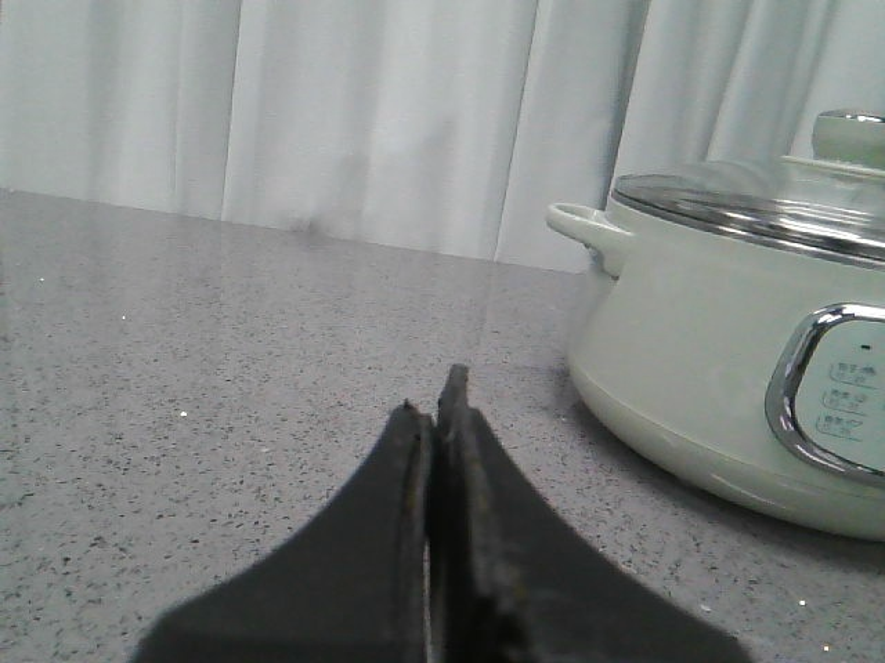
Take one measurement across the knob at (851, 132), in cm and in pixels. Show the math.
Physical span ≈ 2.6 cm
Edges: (846, 161), (855, 111)
Apparent span = √((855 - 846)² + (161 - 111)²) = 51 px
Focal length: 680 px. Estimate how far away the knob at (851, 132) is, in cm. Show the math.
Depth = focal length × physical span / apparent span = 680 × 2.6 / 51 = 34.7 cm
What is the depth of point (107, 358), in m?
0.396
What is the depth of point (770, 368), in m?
0.292
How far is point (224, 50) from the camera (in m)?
0.727
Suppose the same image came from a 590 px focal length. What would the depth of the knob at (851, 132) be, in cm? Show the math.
Depth = focal length × physical span / apparent span = 590 × 2.6 / 51 = 30.1 cm
